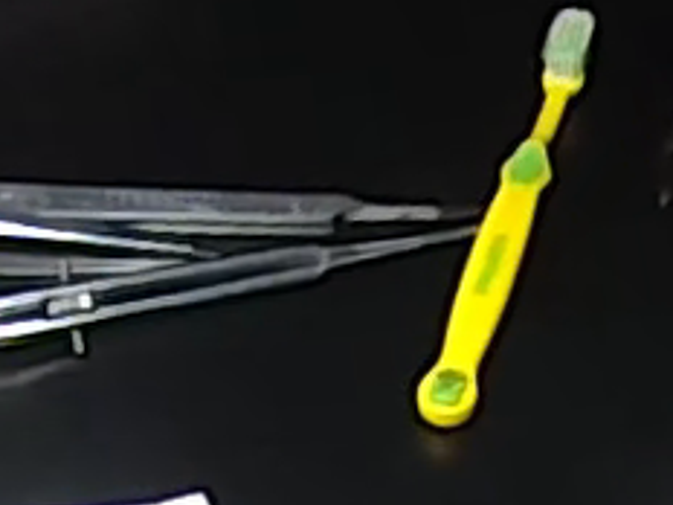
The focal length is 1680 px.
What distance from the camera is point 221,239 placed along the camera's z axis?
415mm

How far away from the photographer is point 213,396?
38.0 centimetres

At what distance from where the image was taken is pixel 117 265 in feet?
1.315

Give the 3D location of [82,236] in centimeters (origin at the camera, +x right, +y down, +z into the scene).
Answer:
(-6.3, -0.4, 41.0)

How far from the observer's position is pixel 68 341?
38.9 cm

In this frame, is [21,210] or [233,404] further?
[21,210]

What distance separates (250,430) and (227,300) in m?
0.039

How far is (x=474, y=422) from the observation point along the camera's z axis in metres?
0.374

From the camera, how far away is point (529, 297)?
1.306ft

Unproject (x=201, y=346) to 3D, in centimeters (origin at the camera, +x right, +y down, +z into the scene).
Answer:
(-3.1, 2.2, 38.9)

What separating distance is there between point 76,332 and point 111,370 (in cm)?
1.4

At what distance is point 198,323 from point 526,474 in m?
0.084

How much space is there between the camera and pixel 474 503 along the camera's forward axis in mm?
359

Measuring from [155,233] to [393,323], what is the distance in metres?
0.065

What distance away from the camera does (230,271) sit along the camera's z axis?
0.404 metres

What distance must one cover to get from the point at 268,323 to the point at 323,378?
2.1 cm

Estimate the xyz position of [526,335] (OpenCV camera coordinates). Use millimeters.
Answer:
(44, 19, 392)

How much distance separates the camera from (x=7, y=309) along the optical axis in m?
0.386
